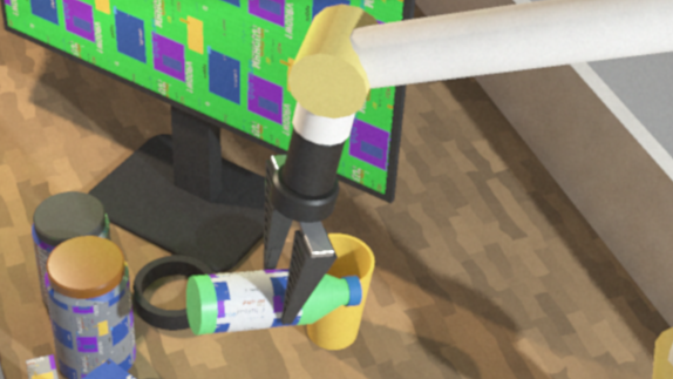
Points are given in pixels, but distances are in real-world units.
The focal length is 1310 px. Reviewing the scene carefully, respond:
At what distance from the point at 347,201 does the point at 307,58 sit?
59.1 centimetres

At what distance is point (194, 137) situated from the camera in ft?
5.098

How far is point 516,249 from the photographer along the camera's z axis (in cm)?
159.0

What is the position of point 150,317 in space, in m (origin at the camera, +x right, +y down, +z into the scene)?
(-0.208, 0.143, 1.464)

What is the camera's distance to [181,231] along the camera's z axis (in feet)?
5.155

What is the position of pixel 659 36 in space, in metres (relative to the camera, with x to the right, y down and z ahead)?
(0.236, -0.112, 0.966)

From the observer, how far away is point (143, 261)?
1547 mm

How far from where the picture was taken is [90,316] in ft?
4.354

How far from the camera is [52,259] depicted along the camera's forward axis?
133.4 centimetres

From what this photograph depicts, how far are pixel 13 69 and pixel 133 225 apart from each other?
36.9cm

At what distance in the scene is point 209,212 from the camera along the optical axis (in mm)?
1597

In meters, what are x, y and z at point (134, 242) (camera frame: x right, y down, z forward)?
(-0.243, 0.063, 1.569)

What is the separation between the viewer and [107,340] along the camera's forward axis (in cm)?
136.0

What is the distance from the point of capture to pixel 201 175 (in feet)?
5.211

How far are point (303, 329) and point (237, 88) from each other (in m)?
0.280
